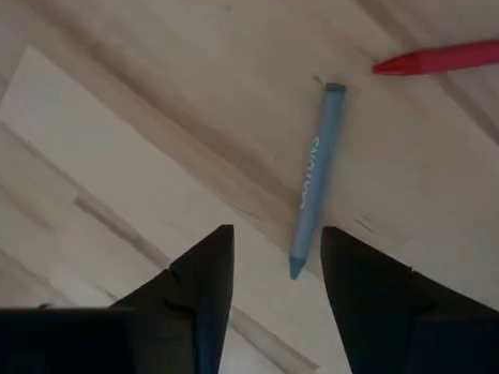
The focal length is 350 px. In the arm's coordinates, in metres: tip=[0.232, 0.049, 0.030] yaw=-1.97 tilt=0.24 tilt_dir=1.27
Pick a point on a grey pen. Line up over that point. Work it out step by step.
Grey pen: pixel (326, 139)
Where the gripper would land: (301, 191)
Error right in the image ≈ 0.009 m
Error up in the image ≈ 0.025 m
Image right, in the arm's axes = (cos(yaw), sin(yaw)) = (cos(-1.97), sin(-1.97)) = (-0.389, -0.921)
Image up, in the arm's axes = (-sin(yaw), cos(yaw)) = (0.921, -0.389)
Move = error right × image right + error up × image up = 0.009 × (-0.389, -0.921) + 0.025 × (0.921, -0.389) = (0.020, -0.018) m
Target = tip + move = (0.232, 0.049) + (0.020, -0.018) = (0.252, 0.031) m
Distance to move = √(0.020² + (-0.018)²) = 0.027 m
Lined up to begin with (within 0.02 m)? 0.027 ≥ 0.02, so no
